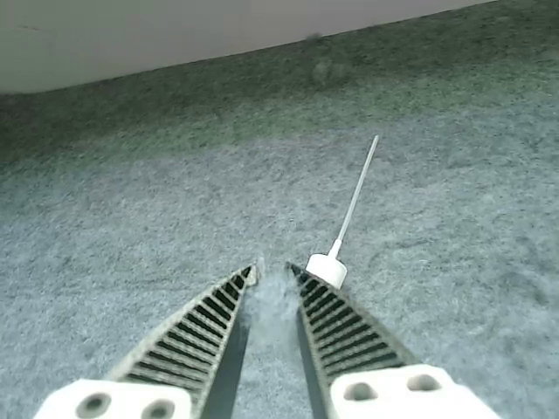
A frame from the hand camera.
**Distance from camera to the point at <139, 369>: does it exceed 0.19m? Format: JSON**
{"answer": false}

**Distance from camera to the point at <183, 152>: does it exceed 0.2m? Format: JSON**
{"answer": true}

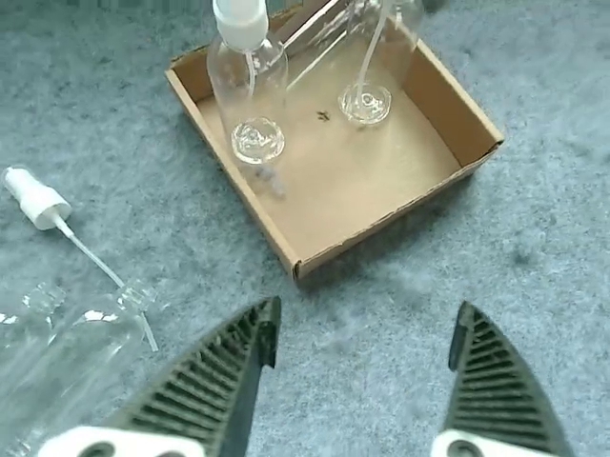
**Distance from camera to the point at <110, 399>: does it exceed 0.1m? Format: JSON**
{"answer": true}

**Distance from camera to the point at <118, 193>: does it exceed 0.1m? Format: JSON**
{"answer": true}

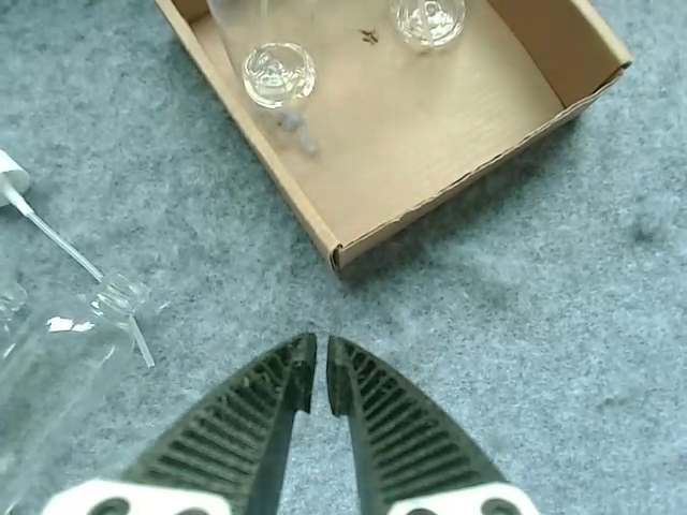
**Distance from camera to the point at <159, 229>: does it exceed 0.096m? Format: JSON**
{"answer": true}

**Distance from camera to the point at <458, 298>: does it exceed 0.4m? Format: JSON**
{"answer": false}

